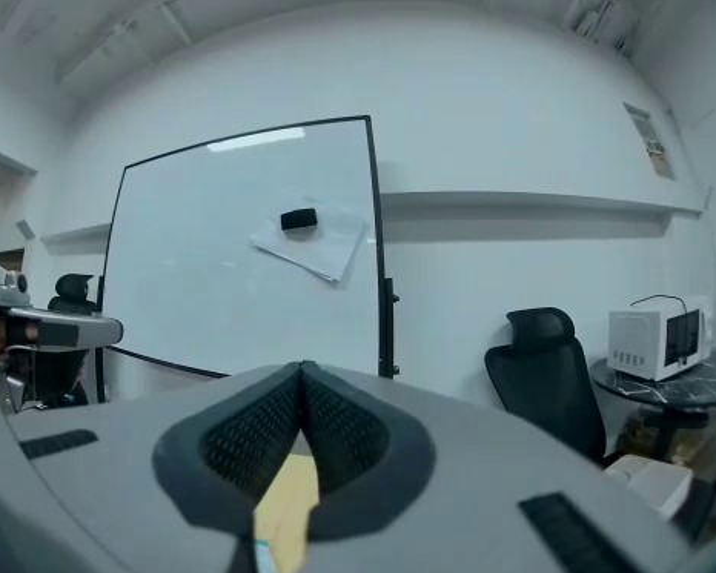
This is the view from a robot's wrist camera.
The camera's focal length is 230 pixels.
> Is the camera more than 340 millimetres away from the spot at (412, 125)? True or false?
True.
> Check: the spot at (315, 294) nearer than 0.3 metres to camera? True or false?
False.
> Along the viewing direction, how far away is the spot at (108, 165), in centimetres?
82.3 centimetres from the camera.
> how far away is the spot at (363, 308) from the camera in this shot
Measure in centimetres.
65.8 centimetres or so.
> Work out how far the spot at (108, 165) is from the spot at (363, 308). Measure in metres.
About 1.820 metres, straight-line.
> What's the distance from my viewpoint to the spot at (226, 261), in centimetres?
Close to 65.4 centimetres.
